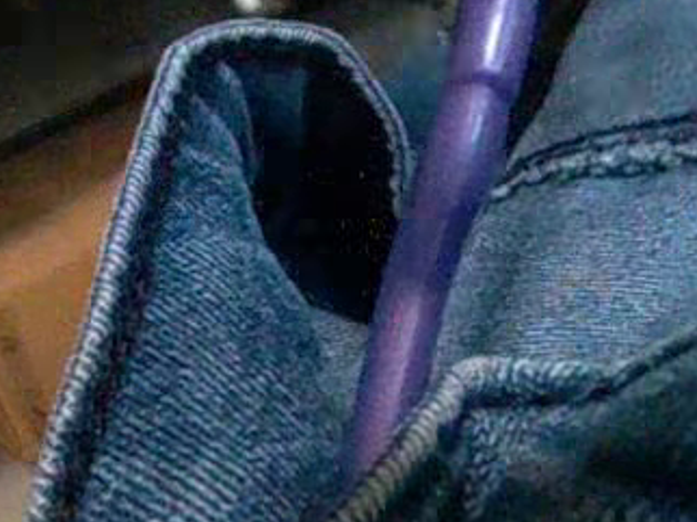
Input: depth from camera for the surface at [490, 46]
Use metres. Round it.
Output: about 0.10 meters
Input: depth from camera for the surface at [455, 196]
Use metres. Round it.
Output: about 0.09 meters
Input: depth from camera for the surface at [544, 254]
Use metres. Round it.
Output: about 0.09 meters
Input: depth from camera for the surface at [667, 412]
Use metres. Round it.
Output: about 0.07 meters
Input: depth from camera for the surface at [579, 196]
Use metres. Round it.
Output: about 0.09 meters
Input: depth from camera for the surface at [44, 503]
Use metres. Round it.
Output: about 0.07 meters
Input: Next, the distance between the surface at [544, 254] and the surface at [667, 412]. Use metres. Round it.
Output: about 0.02 meters
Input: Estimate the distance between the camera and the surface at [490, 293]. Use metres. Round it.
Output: about 0.09 meters
